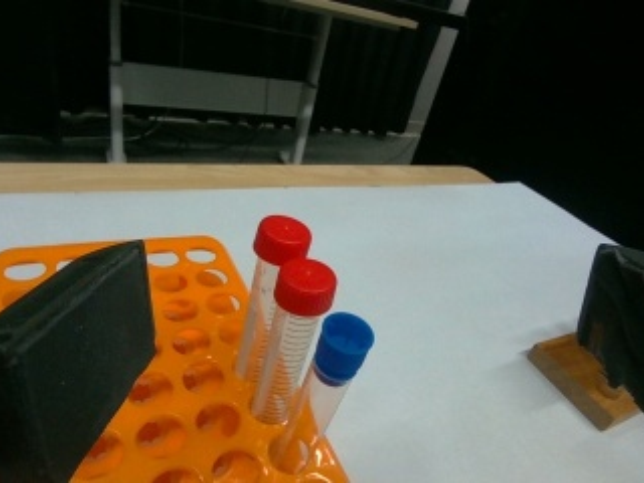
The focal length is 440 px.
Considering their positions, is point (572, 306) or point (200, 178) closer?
point (572, 306)

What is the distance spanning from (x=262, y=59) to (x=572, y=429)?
2.025 m

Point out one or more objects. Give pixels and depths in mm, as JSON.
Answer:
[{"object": "orange rack", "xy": [190, 401], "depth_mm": 181}]

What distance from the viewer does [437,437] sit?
253 millimetres

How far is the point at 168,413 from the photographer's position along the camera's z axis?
174mm

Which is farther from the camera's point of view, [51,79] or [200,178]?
[51,79]

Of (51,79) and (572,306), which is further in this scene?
(51,79)

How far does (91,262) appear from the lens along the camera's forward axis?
73 millimetres

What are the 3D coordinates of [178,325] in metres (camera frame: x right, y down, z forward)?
(-0.071, 0.041, 0.216)

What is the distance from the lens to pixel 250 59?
1983 millimetres

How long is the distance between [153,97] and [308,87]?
60.7 centimetres

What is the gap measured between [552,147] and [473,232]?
833mm

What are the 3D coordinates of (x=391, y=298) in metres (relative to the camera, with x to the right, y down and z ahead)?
(0.056, 0.047, 0.354)

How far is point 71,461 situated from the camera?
0.063 meters

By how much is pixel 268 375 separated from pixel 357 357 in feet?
0.178

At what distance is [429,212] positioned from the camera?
20.02 inches

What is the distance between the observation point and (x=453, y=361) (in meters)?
0.310

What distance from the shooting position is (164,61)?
182.5cm
